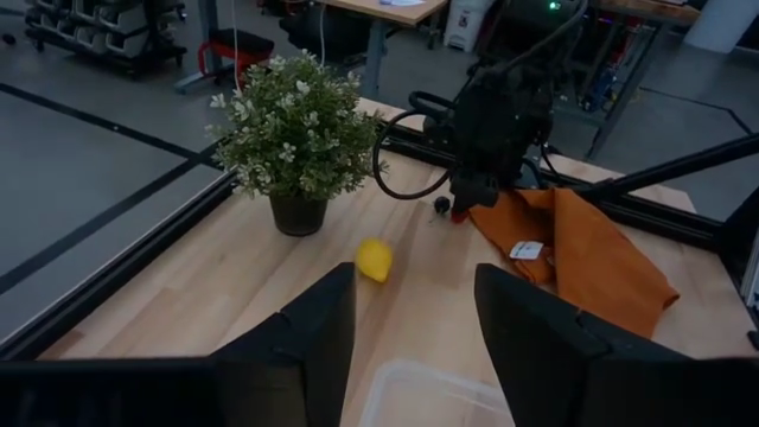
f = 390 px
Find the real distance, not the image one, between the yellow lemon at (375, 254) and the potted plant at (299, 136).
16.4 centimeters
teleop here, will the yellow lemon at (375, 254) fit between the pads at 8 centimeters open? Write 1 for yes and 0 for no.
1
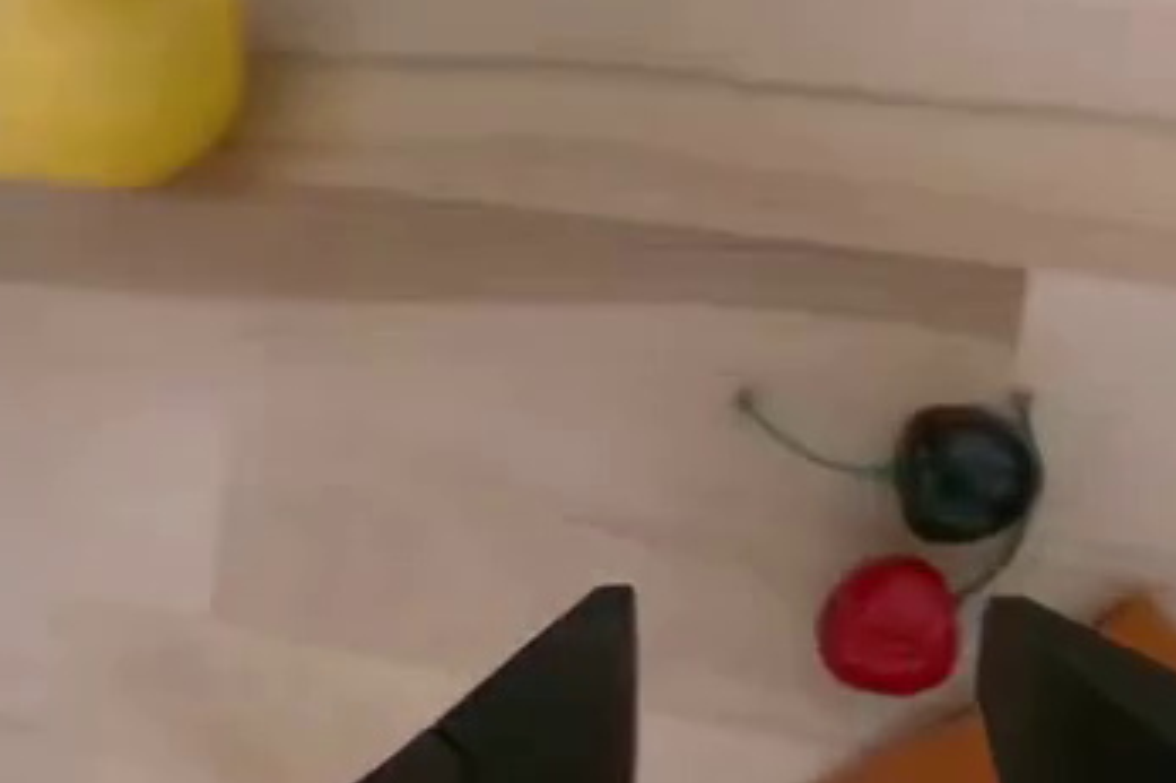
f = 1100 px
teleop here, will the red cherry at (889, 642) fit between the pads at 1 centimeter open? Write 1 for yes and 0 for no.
0
